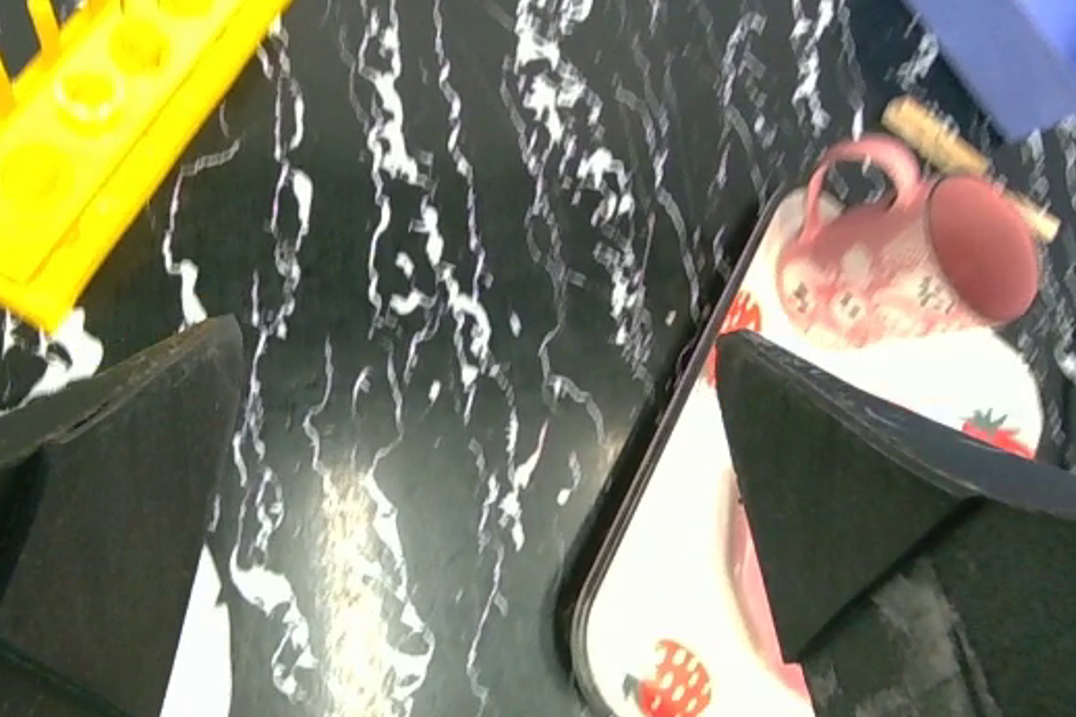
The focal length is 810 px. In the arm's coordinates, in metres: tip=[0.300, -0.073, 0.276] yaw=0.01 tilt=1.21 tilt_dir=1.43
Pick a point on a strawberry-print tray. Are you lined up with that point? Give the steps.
Strawberry-print tray: pixel (676, 651)
Going straight down, the gripper lands at: (276, 438)
Offset right in the image ≈ 0.217 m
Offset up in the image ≈ -0.104 m
Image right, in the arm's axes = (cos(yaw), sin(yaw)) = (cos(0.01), sin(0.01)) = (1.000, 0.010)
Image up, in the arm's axes = (-sin(yaw), cos(yaw)) = (-0.010, 1.000)
Move = offset right · image right + offset up · image up = 0.217 · (1.000, 0.010) + (-0.104) · (-0.010, 1.000) = (0.218, -0.102) m
Target = tip + move = (0.300, -0.073) + (0.218, -0.102) = (0.518, -0.175) m
Length of the move = √(0.218² + (-0.102)²) = 0.241 m
Lined up (within 0.02 m)? 0.241 ≥ 0.02, so no
